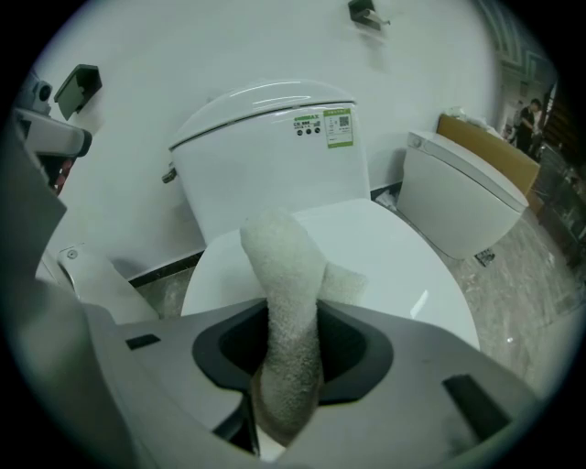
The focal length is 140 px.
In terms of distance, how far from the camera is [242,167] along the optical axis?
0.236 meters

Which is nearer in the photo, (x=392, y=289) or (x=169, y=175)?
(x=392, y=289)

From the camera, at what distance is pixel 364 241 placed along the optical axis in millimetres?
166

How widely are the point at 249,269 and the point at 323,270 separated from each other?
0.332 ft

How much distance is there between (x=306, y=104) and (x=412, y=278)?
30.4 centimetres

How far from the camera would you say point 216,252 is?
0.183 m

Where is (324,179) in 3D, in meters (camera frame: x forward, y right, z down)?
(0.280, 0.067, -0.109)

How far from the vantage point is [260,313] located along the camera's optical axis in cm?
8.0

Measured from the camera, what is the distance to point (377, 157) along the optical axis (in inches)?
27.00

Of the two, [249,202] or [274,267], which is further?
[249,202]

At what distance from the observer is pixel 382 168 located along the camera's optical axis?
0.747 metres

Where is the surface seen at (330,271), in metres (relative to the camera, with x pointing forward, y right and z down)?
(0.103, 0.030, 0.032)

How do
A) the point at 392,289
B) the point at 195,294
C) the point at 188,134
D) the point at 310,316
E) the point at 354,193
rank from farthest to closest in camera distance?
the point at 354,193
the point at 188,134
the point at 195,294
the point at 392,289
the point at 310,316

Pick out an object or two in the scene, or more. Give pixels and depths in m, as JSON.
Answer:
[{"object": "white cloth", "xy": [280, 267], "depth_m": 0.098}]

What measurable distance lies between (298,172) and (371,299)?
0.810ft

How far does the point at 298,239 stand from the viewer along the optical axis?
0.108 metres

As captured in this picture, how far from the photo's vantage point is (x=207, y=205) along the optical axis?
0.823 ft

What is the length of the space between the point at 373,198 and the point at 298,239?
1.002 metres
